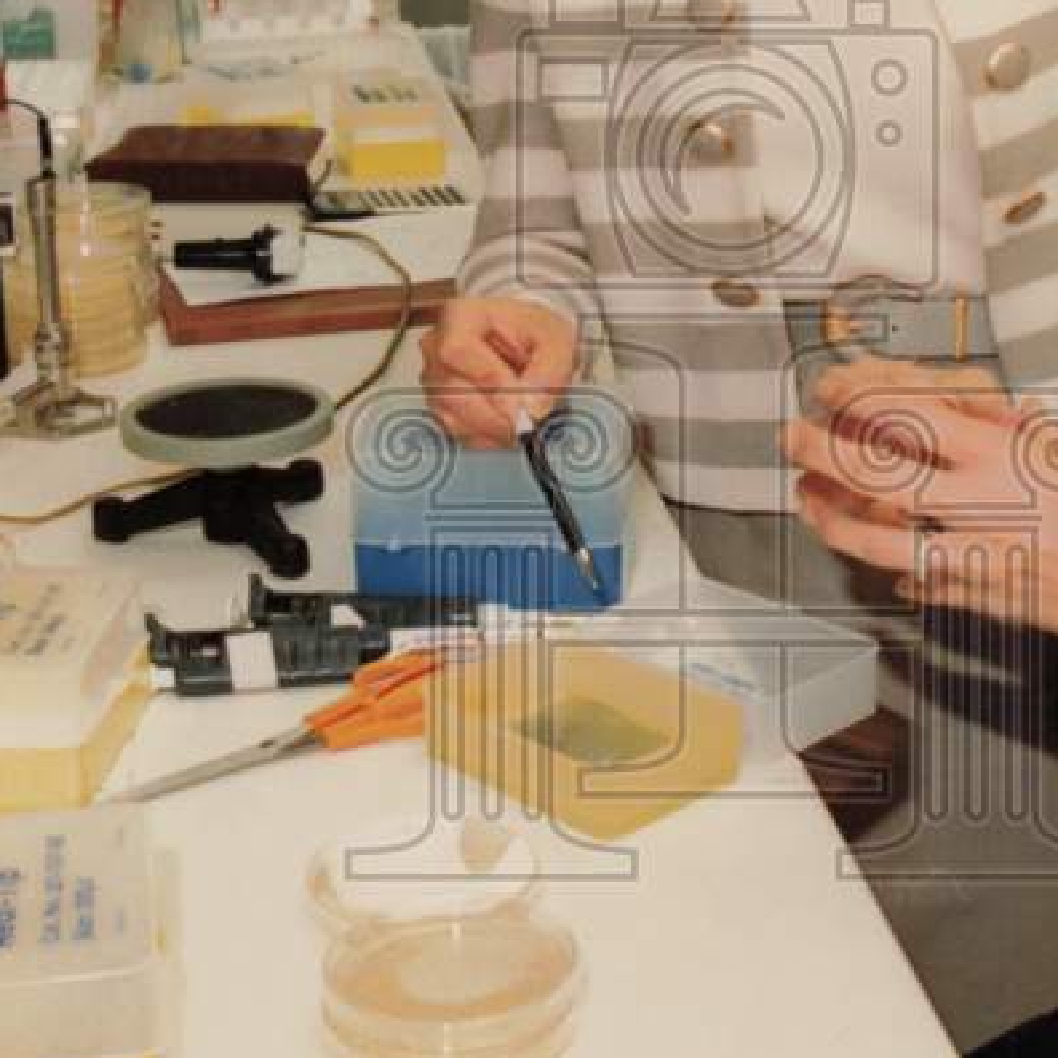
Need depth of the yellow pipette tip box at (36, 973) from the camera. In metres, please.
0.98 meters
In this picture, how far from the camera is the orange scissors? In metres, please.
1.20 meters
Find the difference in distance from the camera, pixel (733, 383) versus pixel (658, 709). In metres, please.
0.43 meters
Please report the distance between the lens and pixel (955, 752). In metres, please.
1.56 meters
